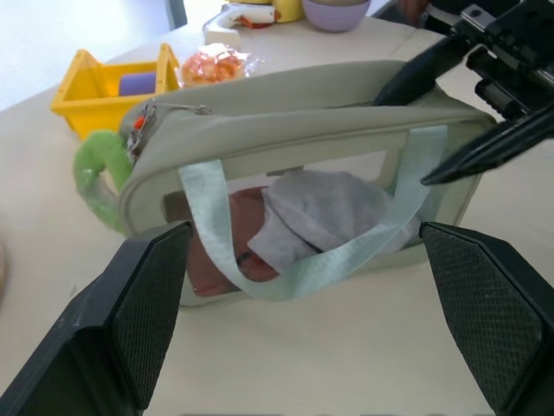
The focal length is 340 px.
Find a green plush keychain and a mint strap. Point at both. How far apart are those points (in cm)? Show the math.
Green plush keychain: pixel (96, 169), depth ≈ 23.5 cm
Mint strap: pixel (305, 276), depth ≈ 23.3 cm
Difference across the image ≈ 16.2 cm
Depth difference = 23.5 − 23.3 = 0.2 cm
Straight-line distance = √(difference across the image² + depth difference²) = √(16.2² + 0.2²) = 16.2 cm
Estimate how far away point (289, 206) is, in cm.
27.7
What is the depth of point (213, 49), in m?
0.508
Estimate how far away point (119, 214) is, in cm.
19.6
